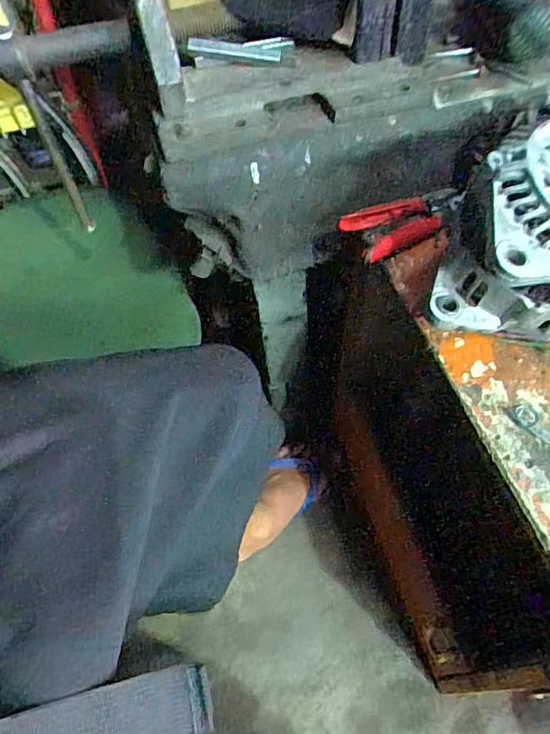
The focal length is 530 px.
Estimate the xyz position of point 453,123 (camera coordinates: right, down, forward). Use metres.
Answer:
(0.168, -0.230, 0.500)

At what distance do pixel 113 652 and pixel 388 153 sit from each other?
1.513 ft

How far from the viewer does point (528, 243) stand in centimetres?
33.7

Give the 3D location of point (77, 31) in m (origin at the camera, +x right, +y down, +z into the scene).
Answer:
(-0.168, -0.286, 0.452)

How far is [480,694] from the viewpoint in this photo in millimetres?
715

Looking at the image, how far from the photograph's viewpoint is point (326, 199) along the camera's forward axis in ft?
1.688

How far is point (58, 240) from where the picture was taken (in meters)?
0.758

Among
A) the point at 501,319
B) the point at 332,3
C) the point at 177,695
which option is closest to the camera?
the point at 177,695

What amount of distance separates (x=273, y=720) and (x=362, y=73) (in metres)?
0.781

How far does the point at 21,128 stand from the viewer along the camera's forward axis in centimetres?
81.0

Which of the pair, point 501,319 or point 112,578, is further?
point 501,319

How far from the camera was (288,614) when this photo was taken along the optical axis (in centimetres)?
78.5

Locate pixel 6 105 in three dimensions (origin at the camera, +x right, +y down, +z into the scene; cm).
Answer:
(-39.5, -38.5, 77.9)

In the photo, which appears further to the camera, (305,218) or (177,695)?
(305,218)

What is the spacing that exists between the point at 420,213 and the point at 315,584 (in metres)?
0.564

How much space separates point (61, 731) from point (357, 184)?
47.2 cm

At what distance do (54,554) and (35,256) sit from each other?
58.6 cm

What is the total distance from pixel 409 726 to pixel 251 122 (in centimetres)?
76.2

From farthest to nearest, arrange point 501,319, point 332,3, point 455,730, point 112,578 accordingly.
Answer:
point 455,730, point 332,3, point 501,319, point 112,578

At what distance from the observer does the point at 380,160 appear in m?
0.506

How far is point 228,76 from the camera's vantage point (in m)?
0.469

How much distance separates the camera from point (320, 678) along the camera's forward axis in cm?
73.9

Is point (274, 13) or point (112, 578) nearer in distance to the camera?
point (112, 578)
